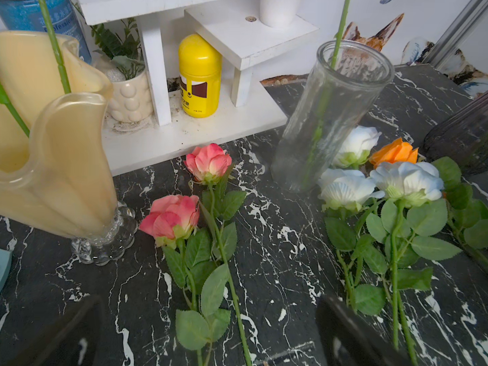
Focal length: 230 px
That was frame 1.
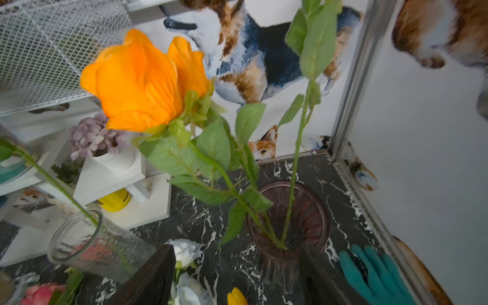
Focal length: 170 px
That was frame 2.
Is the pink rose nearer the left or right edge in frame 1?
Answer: Left
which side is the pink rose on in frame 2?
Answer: Left
